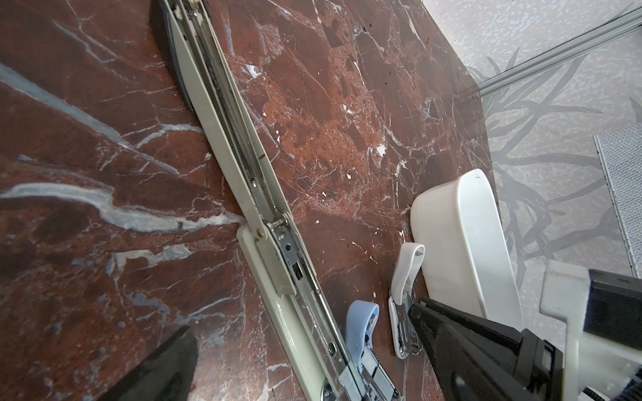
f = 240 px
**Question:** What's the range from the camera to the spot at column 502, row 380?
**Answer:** ~6.6cm

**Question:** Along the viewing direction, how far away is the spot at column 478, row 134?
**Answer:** ~65.2cm

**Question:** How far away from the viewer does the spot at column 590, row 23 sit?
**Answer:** ~61.3cm

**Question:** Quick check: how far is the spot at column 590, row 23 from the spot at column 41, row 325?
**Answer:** ~103.7cm

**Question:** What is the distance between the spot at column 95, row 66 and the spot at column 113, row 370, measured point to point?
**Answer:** ~13.9cm

